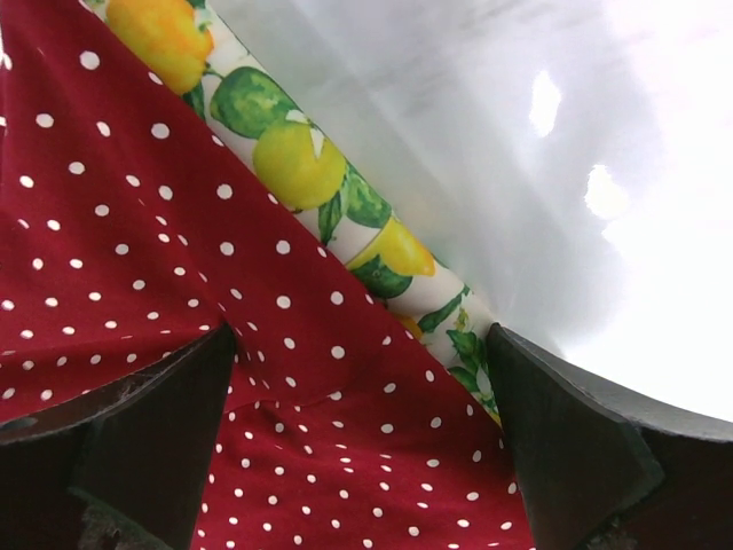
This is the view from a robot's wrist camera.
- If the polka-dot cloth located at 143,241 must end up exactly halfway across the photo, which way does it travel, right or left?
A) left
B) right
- B
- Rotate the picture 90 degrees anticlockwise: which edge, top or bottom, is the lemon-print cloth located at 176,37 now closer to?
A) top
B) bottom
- B
